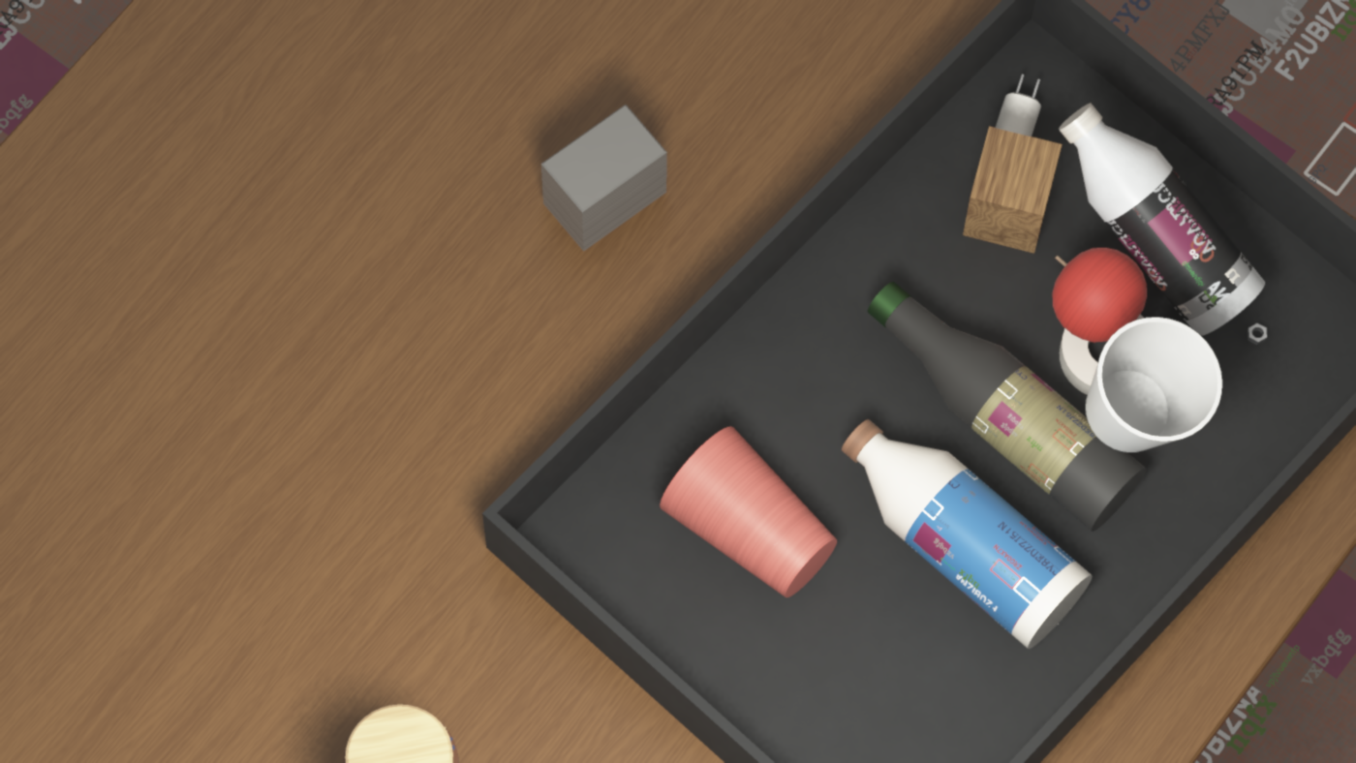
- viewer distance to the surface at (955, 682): 2.8m
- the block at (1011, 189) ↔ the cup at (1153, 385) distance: 0.2m
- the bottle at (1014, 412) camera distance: 2.8m
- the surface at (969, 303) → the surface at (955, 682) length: 0.3m
